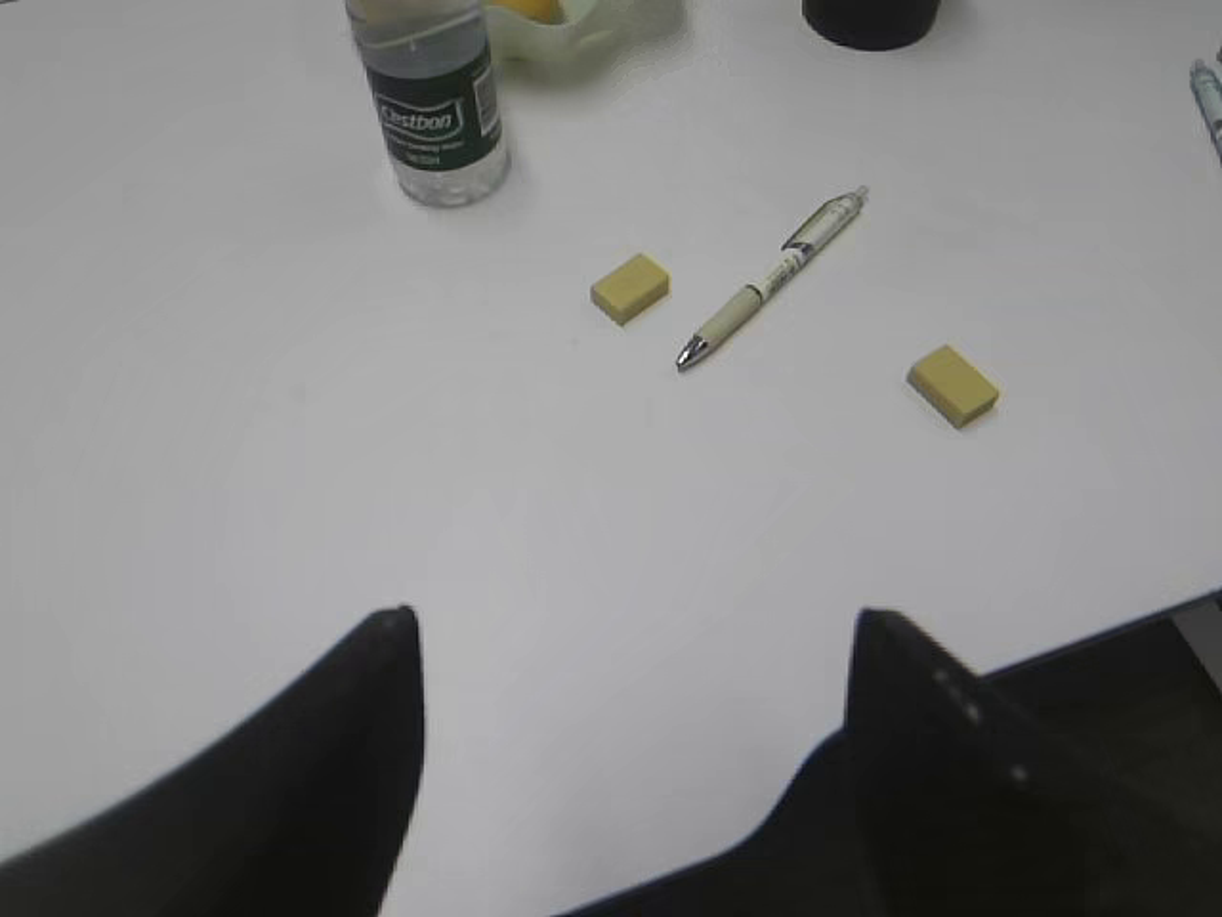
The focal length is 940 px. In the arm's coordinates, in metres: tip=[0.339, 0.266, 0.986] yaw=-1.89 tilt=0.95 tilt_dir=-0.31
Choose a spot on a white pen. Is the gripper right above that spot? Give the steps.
White pen: at (768, 281)
Where the gripper would land: (622, 897)
Error right in the picture: about 0.068 m
Error up in the picture: about 0.259 m
Picture right, in the arm's axes = (cos(yaw), sin(yaw)) = (cos(-1.89), sin(-1.89)) = (-0.314, -0.949)
Picture up, in the arm's axes = (-sin(yaw), cos(yaw)) = (0.949, -0.314)
Move = error right * picture right + error up * picture up = 0.068 * (-0.314, -0.949) + 0.259 * (0.949, -0.314) = (0.224, -0.146) m
New position = tip + move = (0.339, 0.266) + (0.224, -0.146) = (0.563, 0.120) m
Length of the move = sqrt(0.224^2 + (-0.146)^2) = 0.267 m
Lined up (within 0.02 m)? 0.267 >= 0.02, so no
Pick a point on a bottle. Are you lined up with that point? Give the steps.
Bottle: at (434, 98)
Where the gripper would land: (622, 897)
Error right in the picture: about -0.086 m
Error up in the picture: about 0.315 m
Picture right, in the arm's axes = (cos(yaw), sin(yaw)) = (cos(-1.89), sin(-1.89)) = (-0.314, -0.949)
Picture up, in the arm's axes = (-sin(yaw), cos(yaw)) = (0.949, -0.314)
Move = error right * picture right + error up * picture up = -0.086 * (-0.314, -0.949) + 0.315 * (0.949, -0.314) = (0.326, -0.017) m
New position = tip + move = (0.339, 0.266) + (0.326, -0.017) = (0.665, 0.249) m
Length of the move = sqrt(0.326^2 + (-0.017)^2) = 0.326 m
Lined up (within 0.02 m)? 0.326 >= 0.02, so no
